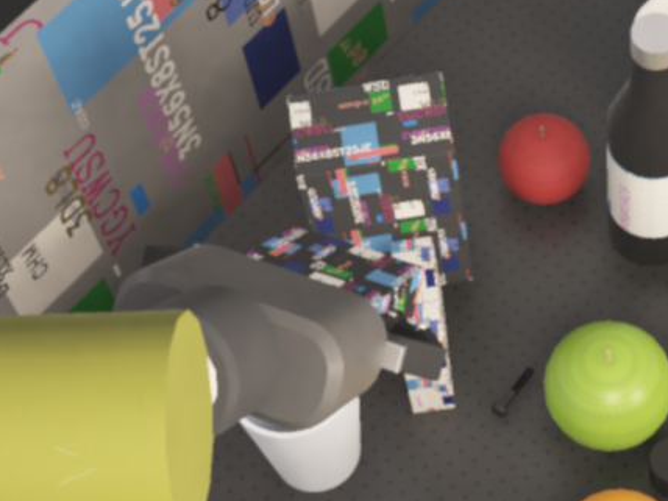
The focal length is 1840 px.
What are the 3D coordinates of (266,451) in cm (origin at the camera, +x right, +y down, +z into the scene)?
(-4.2, 12.5, 115.7)

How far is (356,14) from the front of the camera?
158.9 centimetres

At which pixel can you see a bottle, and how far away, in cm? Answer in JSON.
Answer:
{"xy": [653, 150], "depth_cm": 113.8}

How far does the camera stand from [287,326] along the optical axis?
2.488 ft

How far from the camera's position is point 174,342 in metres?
0.436

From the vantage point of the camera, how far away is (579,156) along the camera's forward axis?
1.258 meters

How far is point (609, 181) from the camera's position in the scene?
1.210m

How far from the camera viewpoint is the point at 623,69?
4.411ft

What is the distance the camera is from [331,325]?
0.764 metres

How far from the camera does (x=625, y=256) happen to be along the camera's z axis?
126.5cm
